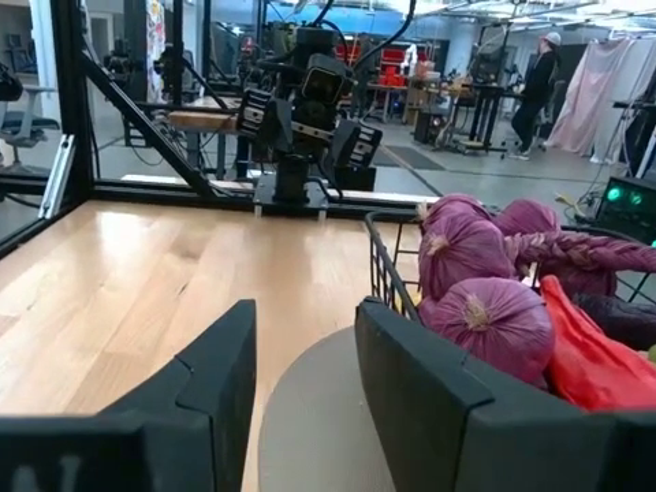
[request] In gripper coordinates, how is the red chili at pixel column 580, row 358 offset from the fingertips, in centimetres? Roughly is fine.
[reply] Right: 12 cm, down: 5 cm, forward: 6 cm
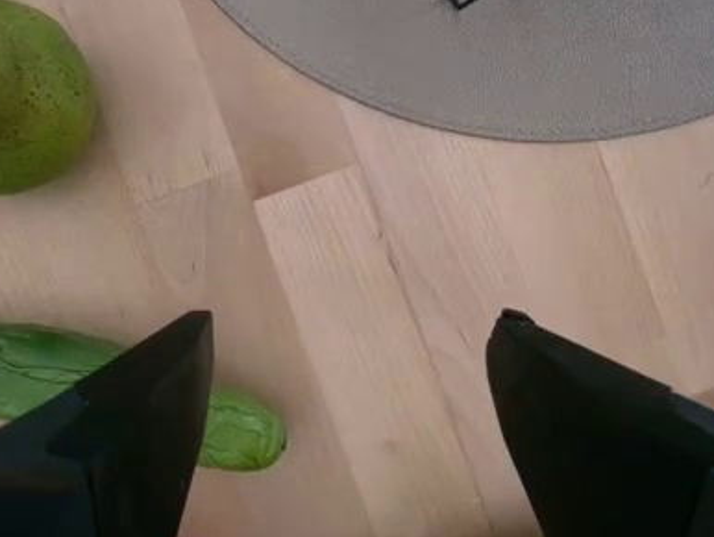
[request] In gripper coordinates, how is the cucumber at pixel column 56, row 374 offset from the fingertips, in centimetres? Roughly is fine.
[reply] Left: 9 cm, down: 6 cm, forward: 9 cm
